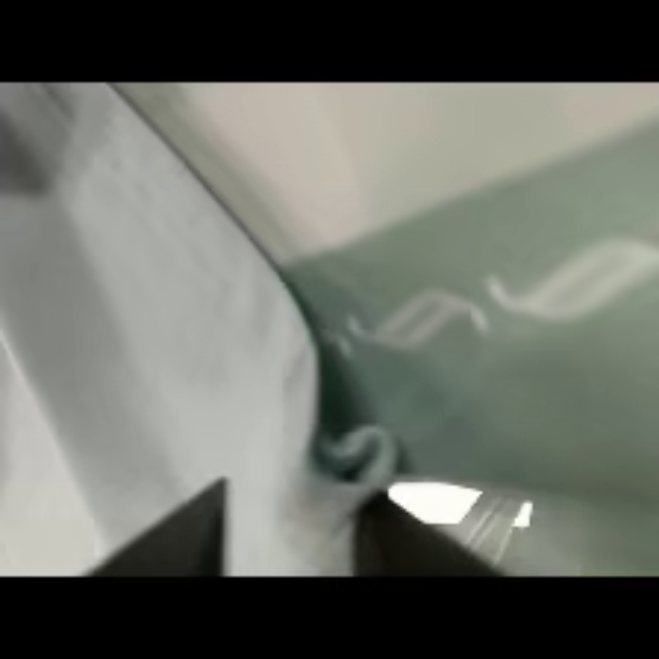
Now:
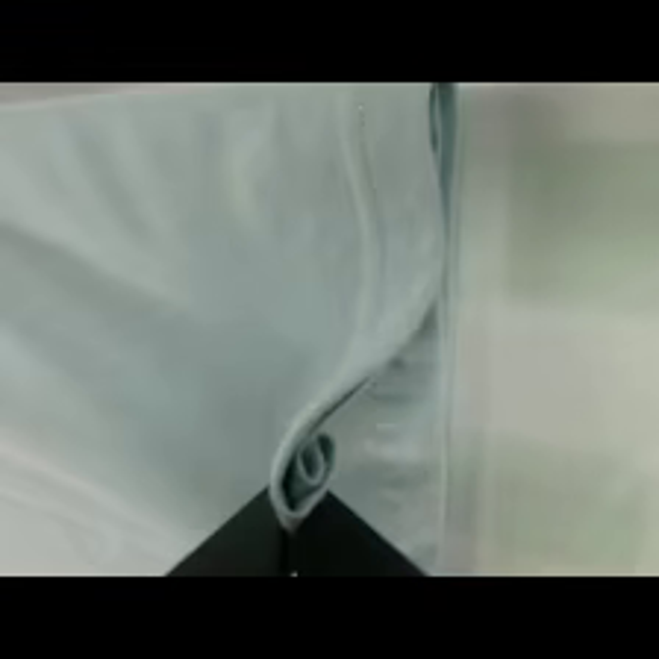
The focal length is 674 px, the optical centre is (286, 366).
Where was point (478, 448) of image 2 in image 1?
out of view
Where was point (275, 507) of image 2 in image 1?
on the gripper
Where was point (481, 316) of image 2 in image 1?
out of view
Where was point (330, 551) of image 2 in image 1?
on the gripper
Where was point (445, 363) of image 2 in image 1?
out of view
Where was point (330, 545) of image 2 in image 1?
on the gripper
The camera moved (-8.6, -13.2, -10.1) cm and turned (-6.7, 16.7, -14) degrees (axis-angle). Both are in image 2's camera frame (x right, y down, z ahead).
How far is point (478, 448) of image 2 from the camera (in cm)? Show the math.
Match in image 1: out of view, so can't triangulate
Depth ~ 21.1 cm
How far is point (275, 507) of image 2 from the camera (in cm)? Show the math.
Match in image 1: it moves with the camera, so can't triangulate
Depth ~ 17.0 cm
